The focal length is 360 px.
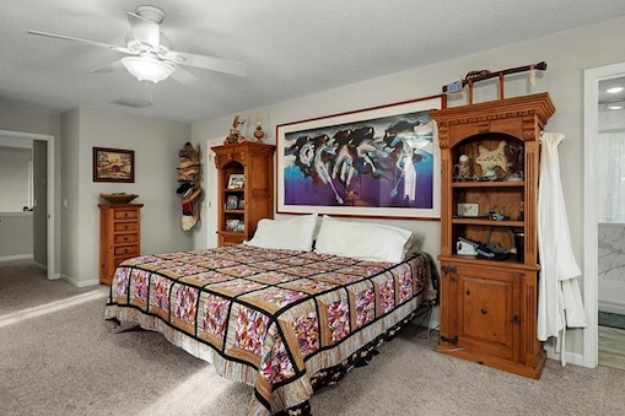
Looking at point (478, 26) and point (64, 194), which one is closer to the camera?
point (478, 26)

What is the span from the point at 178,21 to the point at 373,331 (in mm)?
2570

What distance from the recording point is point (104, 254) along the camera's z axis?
4.88 meters

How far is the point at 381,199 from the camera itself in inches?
151

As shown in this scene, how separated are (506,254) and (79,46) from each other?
3745mm

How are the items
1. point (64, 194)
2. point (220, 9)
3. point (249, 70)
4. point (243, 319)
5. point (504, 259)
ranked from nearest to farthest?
1. point (243, 319)
2. point (220, 9)
3. point (504, 259)
4. point (249, 70)
5. point (64, 194)

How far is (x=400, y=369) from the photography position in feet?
8.70

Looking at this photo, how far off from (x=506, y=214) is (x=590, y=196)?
1.77 ft

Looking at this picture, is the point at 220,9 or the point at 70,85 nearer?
the point at 220,9

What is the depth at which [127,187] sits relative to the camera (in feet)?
17.4

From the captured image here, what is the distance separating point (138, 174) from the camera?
542cm

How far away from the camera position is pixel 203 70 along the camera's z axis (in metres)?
3.57

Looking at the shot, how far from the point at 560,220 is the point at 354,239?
1576 millimetres

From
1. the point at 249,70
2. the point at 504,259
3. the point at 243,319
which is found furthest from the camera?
the point at 249,70

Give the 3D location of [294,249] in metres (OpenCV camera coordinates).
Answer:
(-0.20, 0.44, 3.82)

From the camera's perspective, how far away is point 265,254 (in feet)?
11.7

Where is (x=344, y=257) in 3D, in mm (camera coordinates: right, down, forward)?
(288, 463, 3453)

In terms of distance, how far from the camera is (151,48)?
2.23 m

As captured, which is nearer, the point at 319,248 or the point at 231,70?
the point at 231,70

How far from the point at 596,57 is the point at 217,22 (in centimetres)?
274

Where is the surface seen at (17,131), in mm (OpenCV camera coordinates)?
(-4092, -1055, 4749)

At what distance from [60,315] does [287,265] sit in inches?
100

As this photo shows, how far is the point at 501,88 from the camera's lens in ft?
9.58
